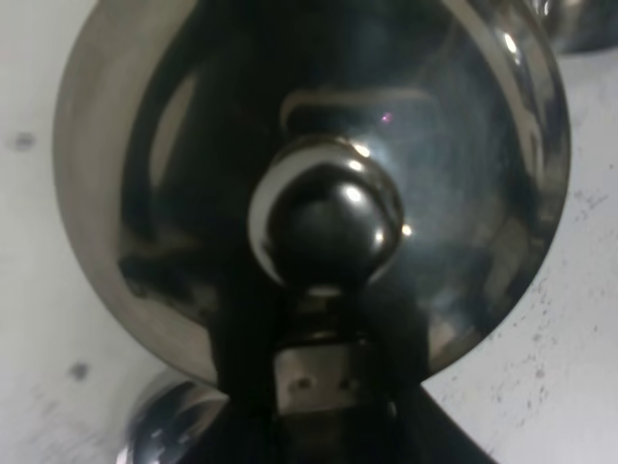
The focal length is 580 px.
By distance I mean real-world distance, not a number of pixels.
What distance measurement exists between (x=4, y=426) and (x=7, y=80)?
0.475 feet

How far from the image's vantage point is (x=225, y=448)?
3.36 inches

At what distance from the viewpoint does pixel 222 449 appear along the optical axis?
85mm

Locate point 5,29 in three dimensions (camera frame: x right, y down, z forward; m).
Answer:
(-0.131, -0.086, 0.250)

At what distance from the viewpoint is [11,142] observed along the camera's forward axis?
250 millimetres

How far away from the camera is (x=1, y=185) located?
25.1cm

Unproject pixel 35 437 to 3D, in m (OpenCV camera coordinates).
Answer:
(-0.115, 0.084, 0.245)

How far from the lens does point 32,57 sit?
247 mm

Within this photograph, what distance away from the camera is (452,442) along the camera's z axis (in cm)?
8.7

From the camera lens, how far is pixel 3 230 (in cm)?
25.1

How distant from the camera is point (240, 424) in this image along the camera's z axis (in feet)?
0.30
